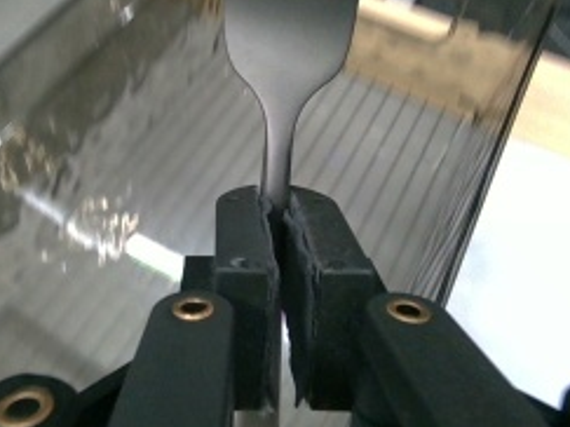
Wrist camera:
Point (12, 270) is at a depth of 21 cm.
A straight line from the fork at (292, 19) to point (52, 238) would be 19 cm long.
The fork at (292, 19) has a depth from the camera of 8 cm.
